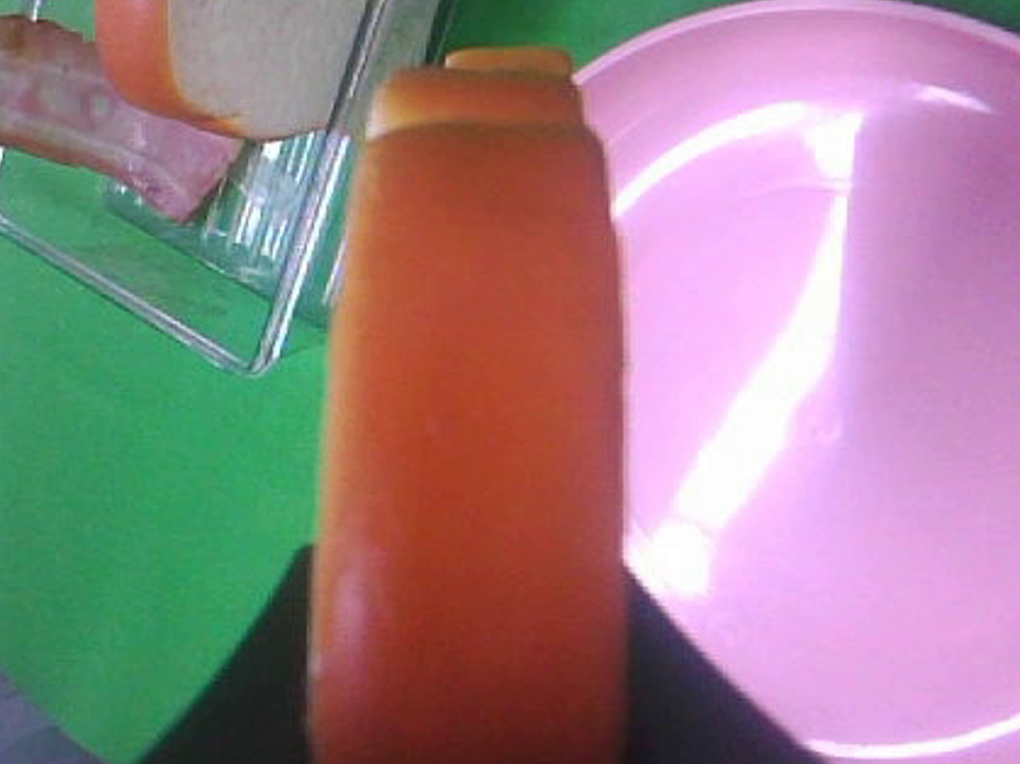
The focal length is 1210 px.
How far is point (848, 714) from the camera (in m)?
0.310
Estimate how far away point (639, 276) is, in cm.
33.4
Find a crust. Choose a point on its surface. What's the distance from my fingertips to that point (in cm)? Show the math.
Where the fingertips would meet: at (428, 623), depth ≈ 12.0 cm
Crust: at (471, 475), depth ≈ 7.8 cm
Forward = object depth - fingertip depth = 7.8 - 12.0 = -4.2 cm
Right of the fingertips ≈ 0.3 cm
Down from the fingertips ≈ -2.0 cm
Total distance = sqrt(forward^2 + right^2 + down^2) = sqrt((-4.2)^2 + 0.3^2 + (-2.0)^2) = 4.7 cm
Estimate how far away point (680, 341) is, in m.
0.330
